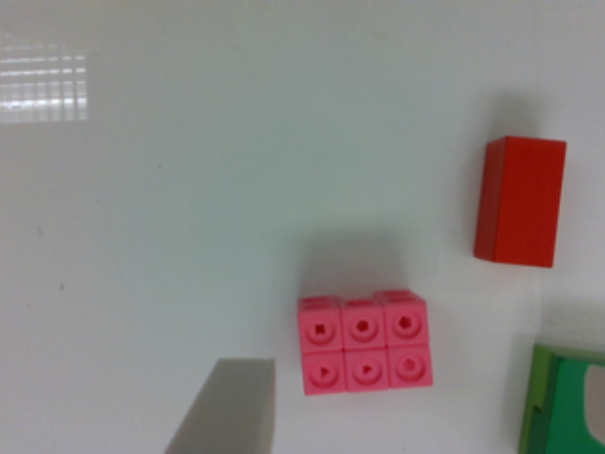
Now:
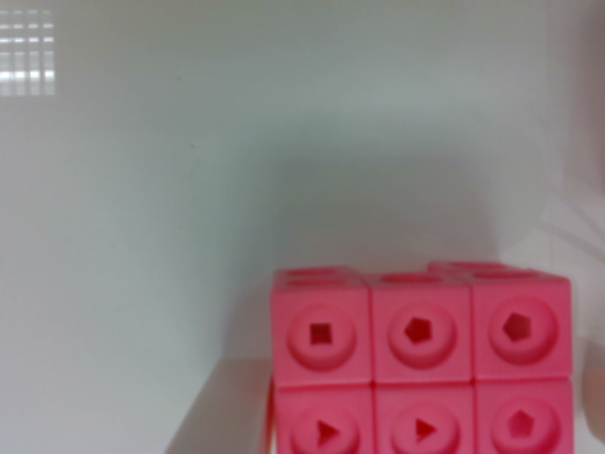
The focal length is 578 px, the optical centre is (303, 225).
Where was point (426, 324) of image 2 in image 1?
[366, 322]
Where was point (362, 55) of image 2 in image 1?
[335, 190]
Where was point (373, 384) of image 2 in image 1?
[343, 350]
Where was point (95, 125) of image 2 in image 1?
[206, 231]
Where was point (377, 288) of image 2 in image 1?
[344, 308]
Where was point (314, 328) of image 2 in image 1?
[317, 326]
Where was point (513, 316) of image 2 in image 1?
[403, 317]
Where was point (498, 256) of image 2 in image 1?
[408, 285]
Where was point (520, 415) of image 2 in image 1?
[409, 360]
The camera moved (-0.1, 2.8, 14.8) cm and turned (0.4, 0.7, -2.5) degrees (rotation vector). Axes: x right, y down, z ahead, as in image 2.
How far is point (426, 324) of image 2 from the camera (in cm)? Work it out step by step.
In image 1: (366, 322)
Lens distortion: small
Without the rotation = (366, 322) rotated by (-0.4, -0.7, 2.5) degrees = (355, 329)
Disparity in x = 355 - 426 = -71 px
Pixels from centre = 355 - 303 = 52 px
Depth = (focal length · move right - pixels from centre · move ahead) / disparity = (578 · (-0.1) - 52 · 14.8) / (-71) = (-57.8 - 769.6) / (-71) = -827.4 / (-71) = 11.7 cm
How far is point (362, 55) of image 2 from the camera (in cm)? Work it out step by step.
In image 1: (335, 190)
Lens distortion: small
Without the rotation = (335, 190) rotated by (-0.4, -0.7, 2.5) degrees = (329, 195)
Disparity in y = 195 - 55 = 140 px
Pixels from centre = 195 - 225 = -30 px
Depth = (focal length · move down - pixels from centre · move ahead) / disparity = (578 · 2.8 - (-30) · 14.8) / 140 = (1618.4 - (-444)) / 140 = 2062.4 / 140 = 14.7 cm
